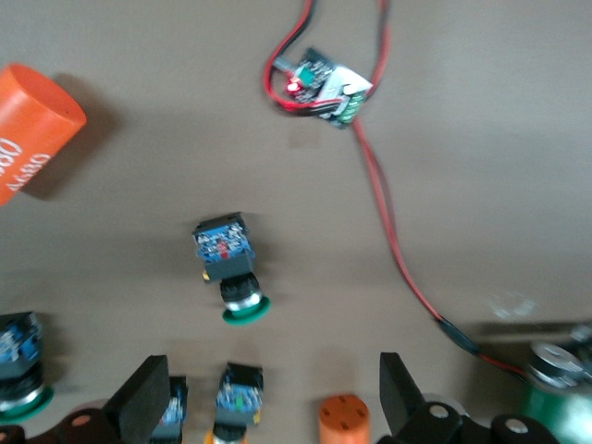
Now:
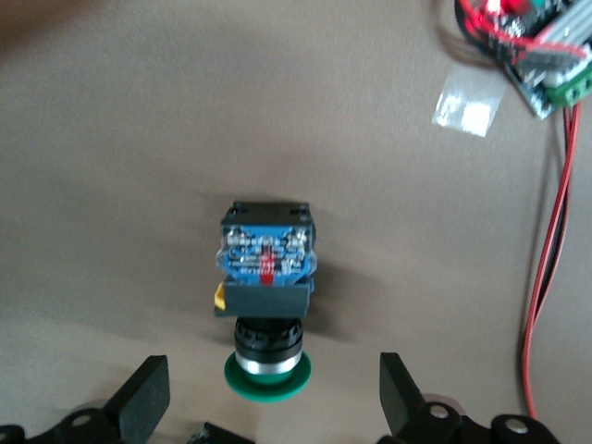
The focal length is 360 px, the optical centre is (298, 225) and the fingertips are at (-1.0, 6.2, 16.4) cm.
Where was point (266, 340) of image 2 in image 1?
[236, 289]
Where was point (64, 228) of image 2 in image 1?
[115, 263]
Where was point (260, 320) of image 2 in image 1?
[229, 279]
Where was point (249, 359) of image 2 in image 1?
[230, 302]
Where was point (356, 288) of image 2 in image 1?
[285, 250]
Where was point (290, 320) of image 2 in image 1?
[245, 274]
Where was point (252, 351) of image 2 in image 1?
[230, 298]
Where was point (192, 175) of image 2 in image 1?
[173, 215]
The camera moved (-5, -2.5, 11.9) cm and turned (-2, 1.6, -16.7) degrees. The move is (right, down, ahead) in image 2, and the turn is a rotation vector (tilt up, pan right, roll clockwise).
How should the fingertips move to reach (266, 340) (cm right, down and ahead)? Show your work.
Match in image 1: (236, 289)
Lens distortion: small
Without the rotation = (236, 289) rotated by (2, -1.6, 16.7) degrees = (212, 255)
Disparity in y = 255 − 340 = -85 px
Pixels from centre = 255 − 225 = 30 px
Depth = (focal length × move down − pixels from centre × move ahead) / disparity = (360 × (-2.5) − 30 × 11.9) / (-85) = (-900 − 357) / (-85) = -1257 / (-85) = 14.8 cm
Right of the camera = (x − centre x) × depth / focal length = (266 − 298) × 14.8 / 360 = -1.3 cm
Down from the camera = (y − centre y) × depth / focal length = (340 − 225) × 14.8 / 360 = 4.7 cm
Offset = (right, down, depth) − fingertips = (-1.3, 4.7, 14.8) − (-1.0, 6.2, 16.4) = (-0.3, -1.5, -1.6) cm
Between the fingers? maybe
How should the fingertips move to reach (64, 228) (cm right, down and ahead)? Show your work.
Match in image 1: (115, 263)
Lens distortion: small
Without the rotation = (115, 263) rotated by (2, -1.6, 16.7) degrees = (101, 195)
Disparity in x = 101 − 64 = 37 px
Pixels from centre = 101 − 298 = -197 px
Depth = (focal length × move right − pixels from centre × move ahead) / disparity = (360 × (-5) − (-197) × 11.9) / 37 = (-1800 − (-2344.3)) / 37 = 544.3 / 37 = 14.7 cm
Right of the camera = (x − centre x) × depth / focal length = (64 − 298) × 14.7 / 360 = -9.6 cm
Down from the camera = (y − centre y) × depth / focal length = (228 − 225) × 14.7 / 360 = 0.1 cm
Offset = (right, down, depth) − fingertips = (-9.6, 0.1, 14.7) − (-1.0, 6.2, 16.4) = (-8.6, -6.1, -1.7) cm
Between the fingers? no
